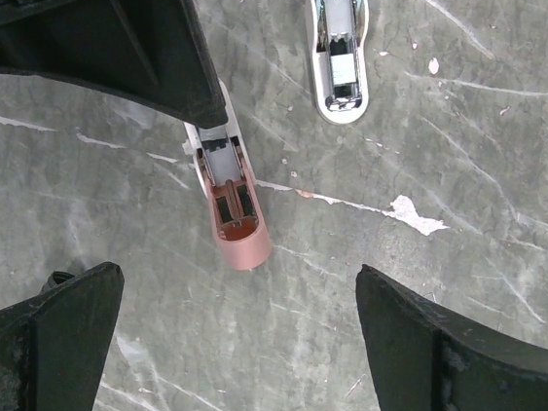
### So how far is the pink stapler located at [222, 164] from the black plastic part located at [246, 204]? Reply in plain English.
As the crow flies, the pink stapler located at [222, 164] to the black plastic part located at [246, 204] is 2.4 cm.

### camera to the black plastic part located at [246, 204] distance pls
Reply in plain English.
The camera depth at the black plastic part located at [246, 204] is 21.8 cm.

